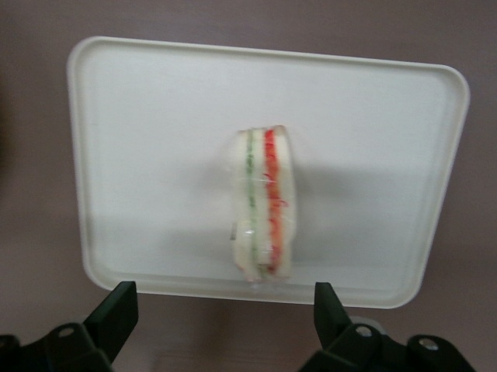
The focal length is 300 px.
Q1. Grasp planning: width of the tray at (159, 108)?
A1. Roughly 27.1 centimeters.

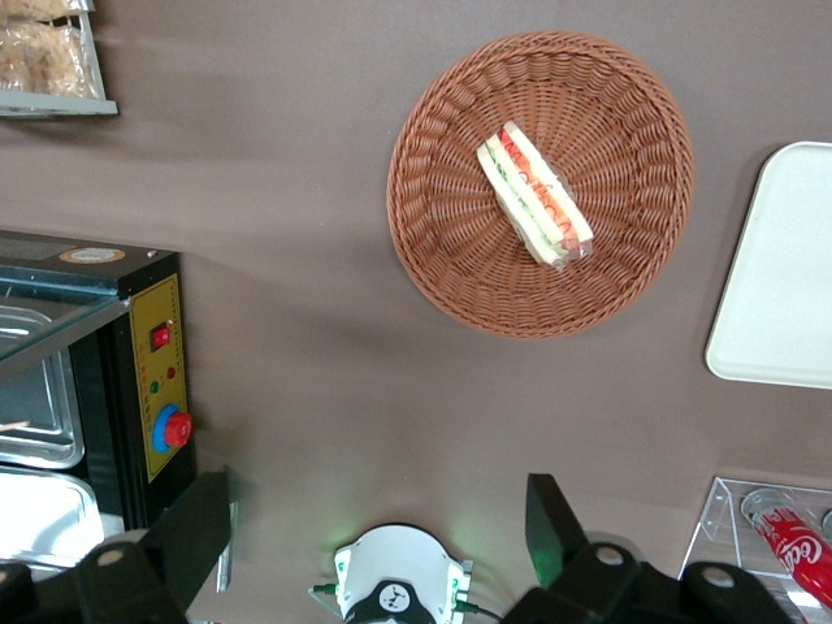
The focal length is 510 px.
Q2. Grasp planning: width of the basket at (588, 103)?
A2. Roughly 29.0 centimeters.

